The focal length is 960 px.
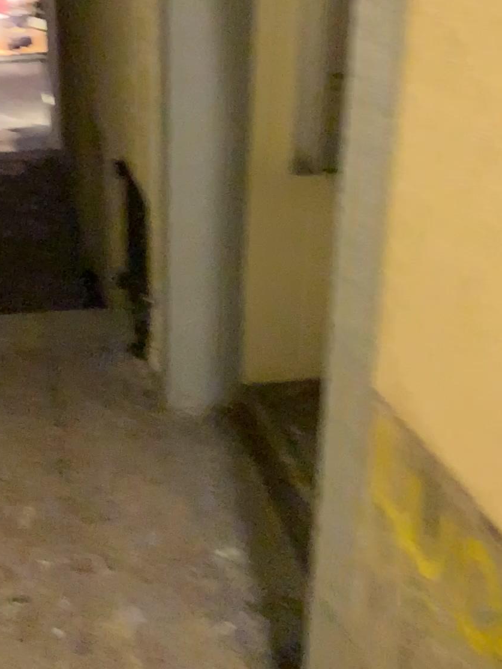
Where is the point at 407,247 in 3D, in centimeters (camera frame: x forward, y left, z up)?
(129, -21, 12)

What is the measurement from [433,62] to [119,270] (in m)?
3.11

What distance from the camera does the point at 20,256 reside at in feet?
14.7

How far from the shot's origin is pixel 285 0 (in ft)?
9.16

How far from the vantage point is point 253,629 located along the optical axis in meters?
2.52

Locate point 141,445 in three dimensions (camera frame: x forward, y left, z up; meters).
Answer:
(3.22, 0.36, -0.36)

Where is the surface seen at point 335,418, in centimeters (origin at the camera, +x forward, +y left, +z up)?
(163, -14, -14)

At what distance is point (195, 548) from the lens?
278cm

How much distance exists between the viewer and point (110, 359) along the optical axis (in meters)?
3.72

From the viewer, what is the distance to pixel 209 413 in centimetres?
340

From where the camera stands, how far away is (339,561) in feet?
5.51

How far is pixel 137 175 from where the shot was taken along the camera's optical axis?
3.34m

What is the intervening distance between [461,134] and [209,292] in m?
2.19

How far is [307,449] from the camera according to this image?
3.01 metres

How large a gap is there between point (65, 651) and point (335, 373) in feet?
4.12
